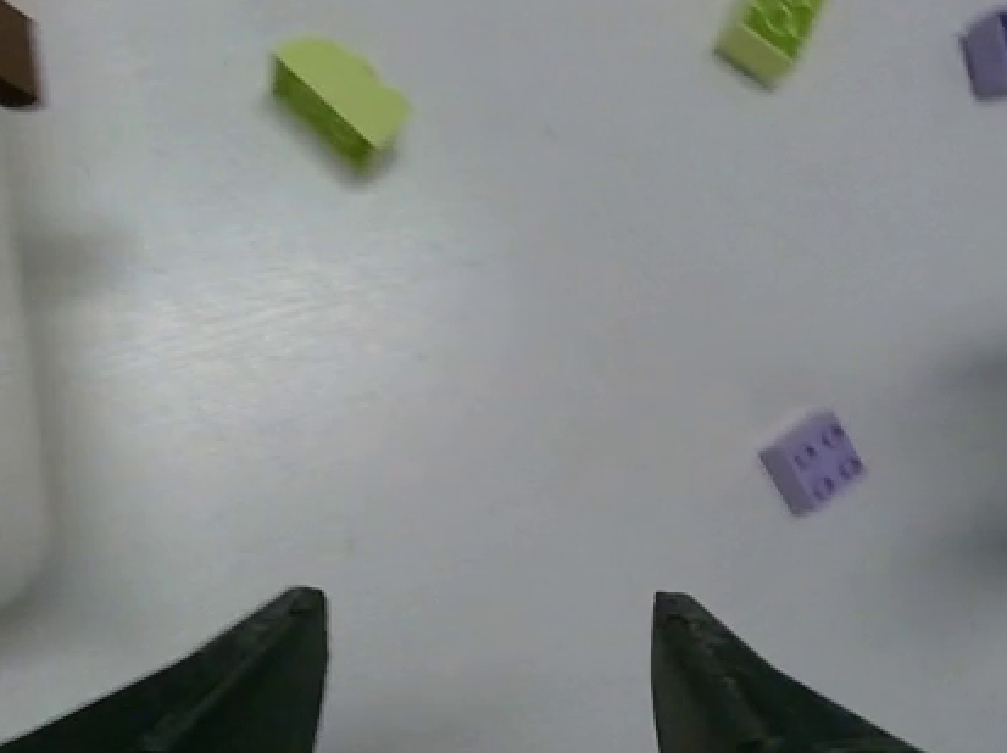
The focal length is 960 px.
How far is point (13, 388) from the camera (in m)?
0.23
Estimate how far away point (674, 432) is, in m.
0.41
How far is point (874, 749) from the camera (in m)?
0.09
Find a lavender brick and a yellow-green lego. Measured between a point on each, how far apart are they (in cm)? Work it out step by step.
Lavender brick: at (813, 464), depth: about 40.4 cm
Yellow-green lego: at (764, 37), depth: about 40.8 cm
Gap in the image plane: about 18.4 cm
Depth gap = 40.8 - 40.4 = 0.4 cm
Straight-line distance = sqrt(gap in the image plane^2 + depth gap^2) = sqrt(18.4^2 + 0.4^2) = 18.4 cm
